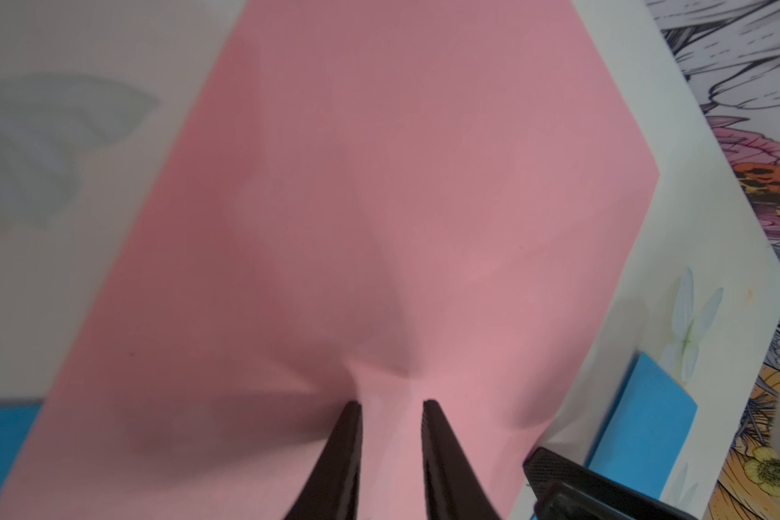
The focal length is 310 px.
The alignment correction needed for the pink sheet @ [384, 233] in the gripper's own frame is 0.00 m to the left and 0.05 m up.
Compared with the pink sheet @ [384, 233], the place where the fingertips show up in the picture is lower.
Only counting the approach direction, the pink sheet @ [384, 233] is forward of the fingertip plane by 0.02 m.
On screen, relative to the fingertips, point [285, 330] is higher.
